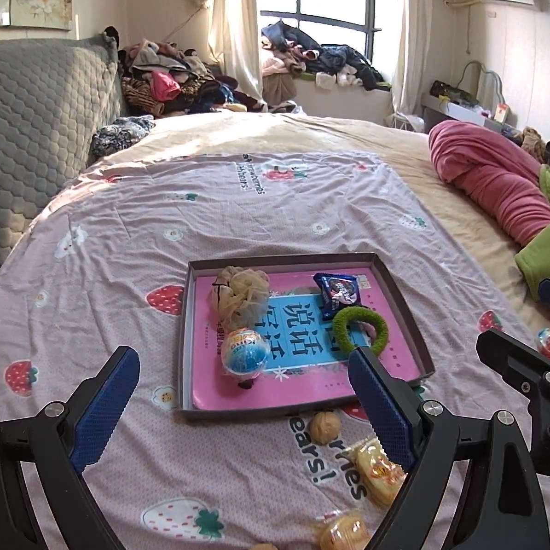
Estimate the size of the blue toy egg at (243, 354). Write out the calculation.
True span ≈ 5.3 cm
Endpoints: (230, 374), (258, 333)
Apparent span = √((258 − 230)² + (374 − 333)²) = 50 px
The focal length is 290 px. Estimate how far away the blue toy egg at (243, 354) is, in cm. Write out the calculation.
Distance = focal length × true span / apparent span = 290 × 5.3 / 50 = 30.7 cm
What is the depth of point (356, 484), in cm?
21.2
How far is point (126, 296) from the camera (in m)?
0.405
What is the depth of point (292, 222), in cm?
53.6
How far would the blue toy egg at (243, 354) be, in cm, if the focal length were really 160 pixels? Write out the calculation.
Distance = focal length × true span / apparent span = 160 × 5.3 / 50 = 17.0 cm
